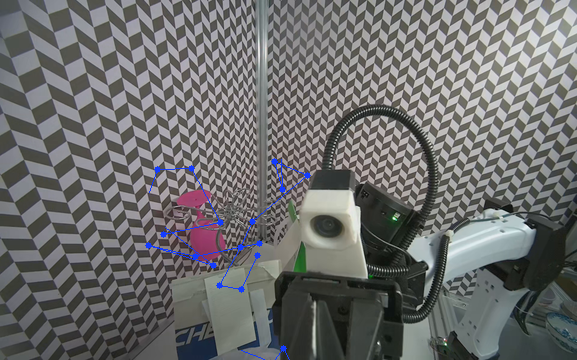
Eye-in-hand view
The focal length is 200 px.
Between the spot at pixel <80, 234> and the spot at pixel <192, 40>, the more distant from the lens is the spot at pixel <192, 40>.
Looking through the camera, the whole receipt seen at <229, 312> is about 37.0 cm away.
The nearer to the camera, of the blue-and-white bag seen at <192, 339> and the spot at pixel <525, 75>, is the blue-and-white bag seen at <192, 339>.
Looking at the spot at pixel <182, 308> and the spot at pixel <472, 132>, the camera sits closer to the spot at pixel <182, 308>.
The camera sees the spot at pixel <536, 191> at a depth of 56.3 cm.
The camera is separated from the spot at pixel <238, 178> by 74.6 cm.
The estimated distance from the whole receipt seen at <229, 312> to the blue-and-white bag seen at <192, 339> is 7.3 cm.
